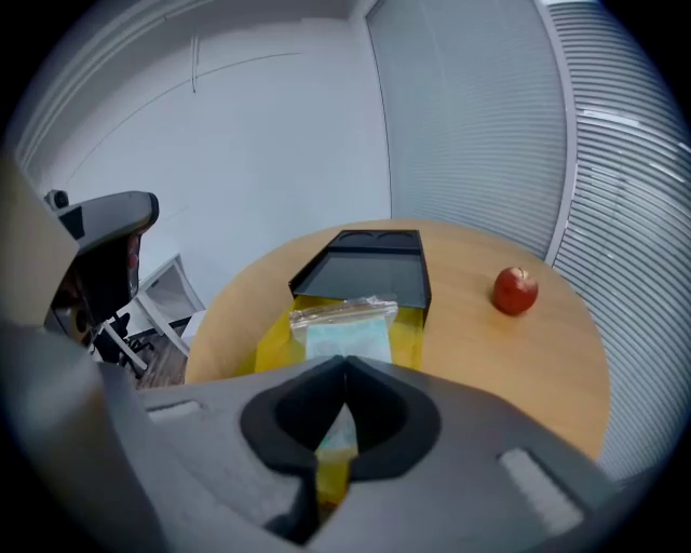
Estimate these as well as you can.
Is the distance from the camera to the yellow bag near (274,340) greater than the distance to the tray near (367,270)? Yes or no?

No.

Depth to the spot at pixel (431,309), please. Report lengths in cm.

27.1

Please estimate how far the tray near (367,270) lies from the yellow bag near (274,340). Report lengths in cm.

18.8

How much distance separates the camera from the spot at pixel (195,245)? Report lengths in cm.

103.4

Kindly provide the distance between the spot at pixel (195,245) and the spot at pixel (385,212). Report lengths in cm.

160.1

